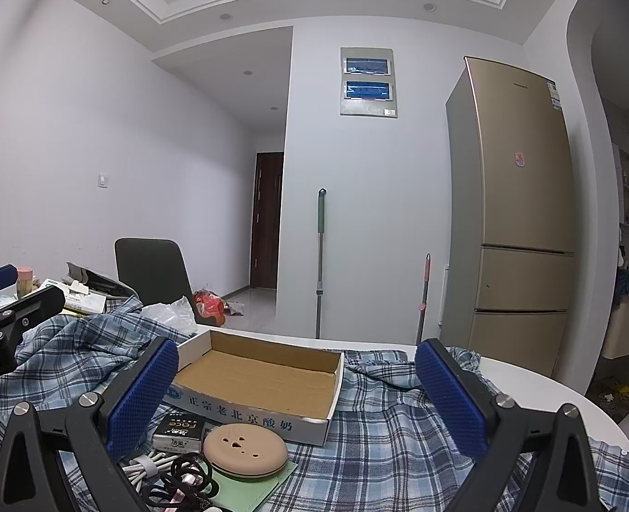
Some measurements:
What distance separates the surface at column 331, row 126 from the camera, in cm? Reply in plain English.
The depth of the surface at column 331, row 126 is 150.2 cm.

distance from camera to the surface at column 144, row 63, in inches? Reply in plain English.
Looking through the camera, the surface at column 144, row 63 is about 64.1 in away.

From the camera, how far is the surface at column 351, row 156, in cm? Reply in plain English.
The estimated depth of the surface at column 351, row 156 from the camera is 149.4 cm.

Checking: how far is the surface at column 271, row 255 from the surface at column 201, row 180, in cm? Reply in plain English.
In the real scene, the surface at column 271, row 255 and the surface at column 201, row 180 are separated by 180.3 cm, point to point.

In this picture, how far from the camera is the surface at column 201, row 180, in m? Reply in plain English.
The depth of the surface at column 201, row 180 is 2.899 m.

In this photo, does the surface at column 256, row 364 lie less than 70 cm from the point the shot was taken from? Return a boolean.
true

